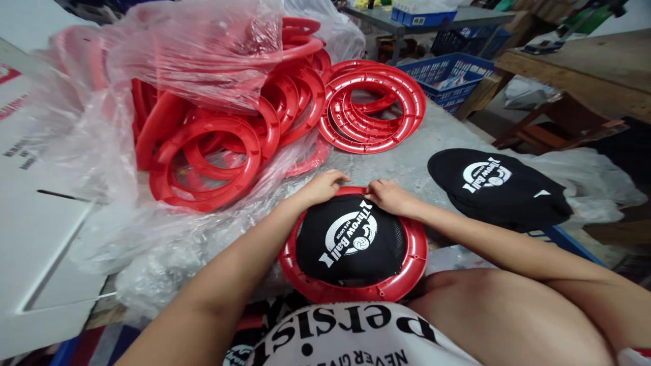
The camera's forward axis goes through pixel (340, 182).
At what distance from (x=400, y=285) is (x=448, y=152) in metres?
0.46

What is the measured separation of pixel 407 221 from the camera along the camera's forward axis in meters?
0.34

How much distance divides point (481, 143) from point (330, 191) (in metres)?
0.53

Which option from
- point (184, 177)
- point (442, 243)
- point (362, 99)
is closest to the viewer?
point (442, 243)

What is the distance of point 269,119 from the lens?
0.38 meters

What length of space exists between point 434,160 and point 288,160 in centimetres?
40.3

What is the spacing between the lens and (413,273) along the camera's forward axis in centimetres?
28.5

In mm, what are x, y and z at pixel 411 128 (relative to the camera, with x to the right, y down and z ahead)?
(215, -219, 487)

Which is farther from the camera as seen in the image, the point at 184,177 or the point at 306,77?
the point at 184,177

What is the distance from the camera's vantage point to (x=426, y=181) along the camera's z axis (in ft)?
1.39

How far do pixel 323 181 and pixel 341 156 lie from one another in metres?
0.21

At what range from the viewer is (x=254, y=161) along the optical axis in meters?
0.34

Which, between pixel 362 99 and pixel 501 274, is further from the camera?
pixel 362 99

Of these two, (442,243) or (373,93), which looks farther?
(373,93)

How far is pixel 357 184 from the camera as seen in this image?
42.3cm

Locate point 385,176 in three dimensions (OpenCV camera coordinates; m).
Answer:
(0.122, -0.021, 0.437)

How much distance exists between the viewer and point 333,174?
0.33 m

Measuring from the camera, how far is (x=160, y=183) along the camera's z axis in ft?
1.31

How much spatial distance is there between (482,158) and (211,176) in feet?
2.42

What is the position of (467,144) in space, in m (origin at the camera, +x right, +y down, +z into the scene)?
(0.393, -0.155, 0.496)

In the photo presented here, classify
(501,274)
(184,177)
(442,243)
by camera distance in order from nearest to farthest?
1. (501,274)
2. (442,243)
3. (184,177)

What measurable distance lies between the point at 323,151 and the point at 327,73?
41.8 centimetres

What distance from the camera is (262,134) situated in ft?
1.49
